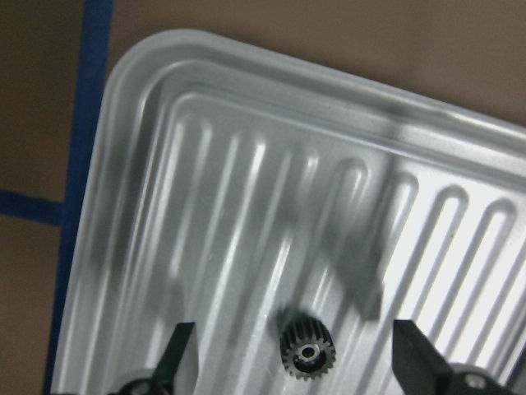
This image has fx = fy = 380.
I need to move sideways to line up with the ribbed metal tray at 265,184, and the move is 0.012 metres left.
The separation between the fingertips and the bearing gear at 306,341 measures 0.015 metres.
